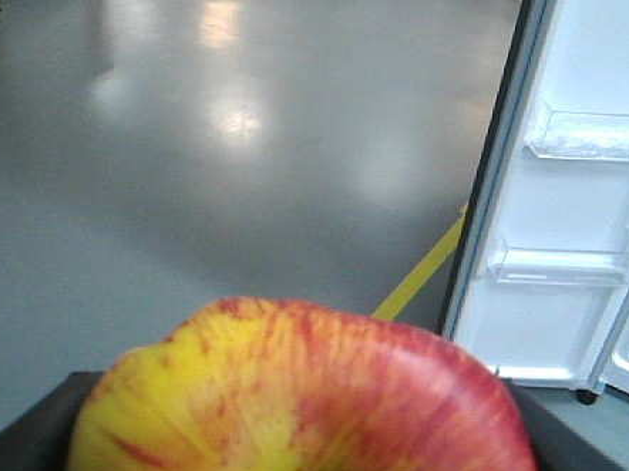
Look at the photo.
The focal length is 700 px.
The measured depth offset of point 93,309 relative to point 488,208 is 0.47 m.
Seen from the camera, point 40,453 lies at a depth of 0.08 m.
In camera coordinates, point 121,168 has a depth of 2.34 m.
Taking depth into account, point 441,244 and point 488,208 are 0.84 m apart.
